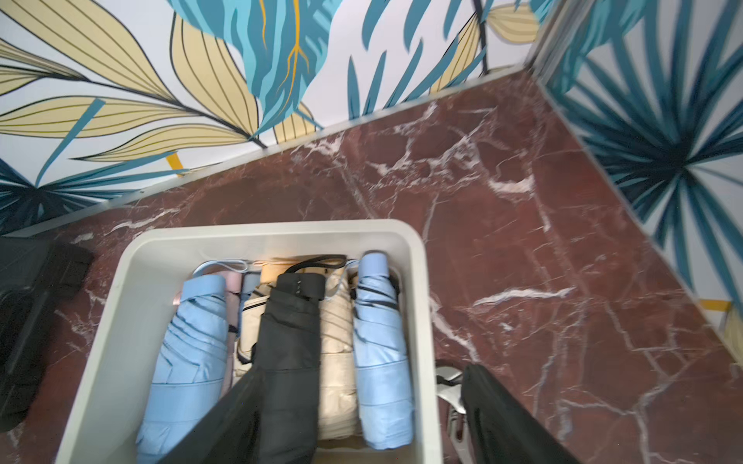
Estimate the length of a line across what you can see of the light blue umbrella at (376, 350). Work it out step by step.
True size: about 4.6 cm
Opposite edges: (353, 353), (406, 348)
Size in pixels = sqrt((406 - 353)^2 + (353 - 348)^2) = 53 px
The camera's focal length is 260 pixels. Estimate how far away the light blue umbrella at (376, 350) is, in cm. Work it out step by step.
Depth = focal length * true size / size in pixels = 260 * 4.6 / 53 = 22.6 cm
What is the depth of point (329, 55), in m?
0.35
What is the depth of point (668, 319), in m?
0.26
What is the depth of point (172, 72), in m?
0.32
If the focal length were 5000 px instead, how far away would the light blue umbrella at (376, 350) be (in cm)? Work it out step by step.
Depth = focal length * true size / size in pixels = 5000 * 4.6 / 53 = 434.0 cm
